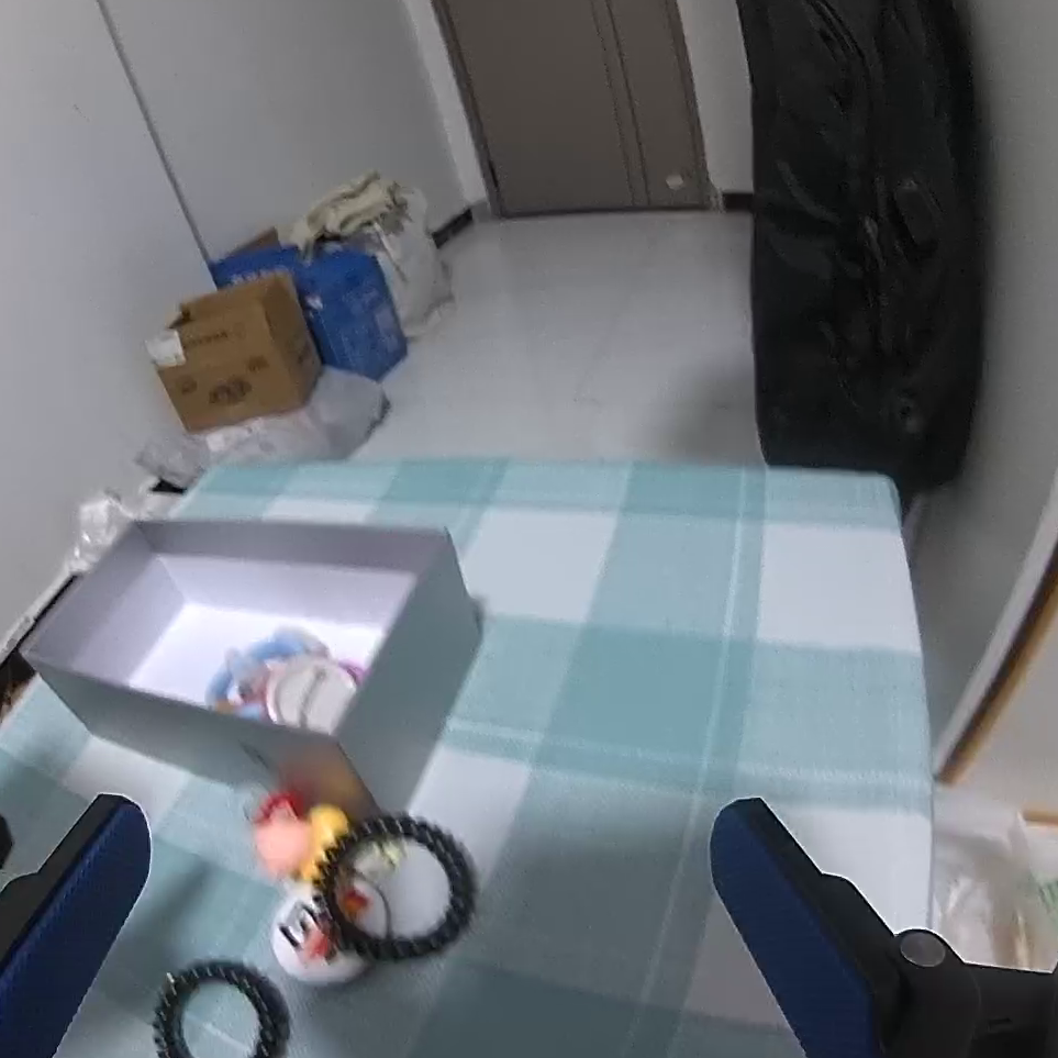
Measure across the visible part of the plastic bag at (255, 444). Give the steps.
Actual size ~ 45.8 cm
Edge pixels: (167, 481), (384, 393)
Size in the image = sqrt((384 - 167)**2 + (481 - 393)**2) = 234 px
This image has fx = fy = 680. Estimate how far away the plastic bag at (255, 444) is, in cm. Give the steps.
Depth = focal length * actual size / size in the image = 680 * 45.8 / 234 = 133.1 cm
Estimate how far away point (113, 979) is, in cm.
21.1
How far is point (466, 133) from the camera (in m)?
2.066
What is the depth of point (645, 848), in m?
0.204
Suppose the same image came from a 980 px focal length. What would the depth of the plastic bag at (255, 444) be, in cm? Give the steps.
Depth = focal length * actual size / size in the image = 980 * 45.8 / 234 = 191.8 cm
